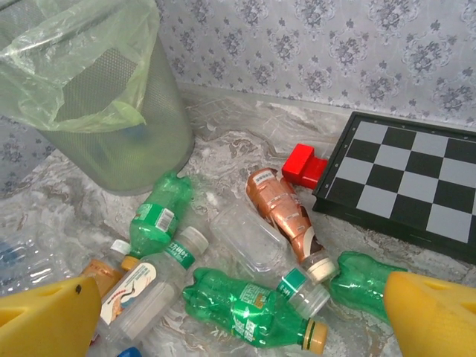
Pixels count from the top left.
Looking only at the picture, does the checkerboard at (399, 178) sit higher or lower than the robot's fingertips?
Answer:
The checkerboard at (399, 178) is higher in the picture.
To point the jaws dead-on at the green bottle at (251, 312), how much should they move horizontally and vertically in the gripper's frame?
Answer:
It's 1.3 cm right and 18.0 cm down.
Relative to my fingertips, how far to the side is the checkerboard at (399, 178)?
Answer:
About 21.2 cm right.
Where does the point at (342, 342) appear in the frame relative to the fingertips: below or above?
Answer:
In the frame, the point at (342, 342) is below the fingertips.
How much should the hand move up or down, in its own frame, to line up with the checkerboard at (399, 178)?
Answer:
Move 9.0 cm down.
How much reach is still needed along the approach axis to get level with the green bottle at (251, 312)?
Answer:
14.3 cm from the fingertips.
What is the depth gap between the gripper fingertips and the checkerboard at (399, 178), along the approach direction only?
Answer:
The checkerboard at (399, 178): 27.6 cm.
